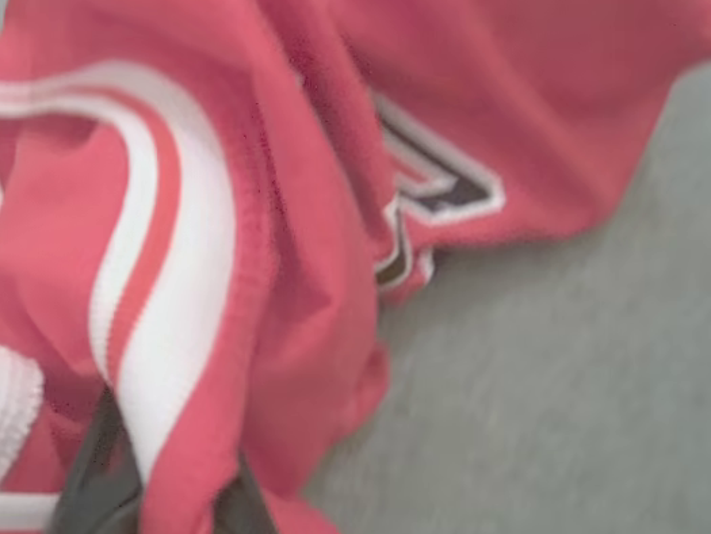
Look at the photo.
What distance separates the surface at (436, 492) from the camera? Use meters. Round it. 0.13 meters
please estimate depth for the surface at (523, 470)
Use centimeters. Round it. 14 centimeters
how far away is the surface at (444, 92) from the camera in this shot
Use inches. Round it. 6 inches
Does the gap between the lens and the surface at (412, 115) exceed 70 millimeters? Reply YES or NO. YES
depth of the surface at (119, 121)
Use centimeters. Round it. 11 centimeters
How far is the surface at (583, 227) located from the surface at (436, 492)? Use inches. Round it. 3 inches
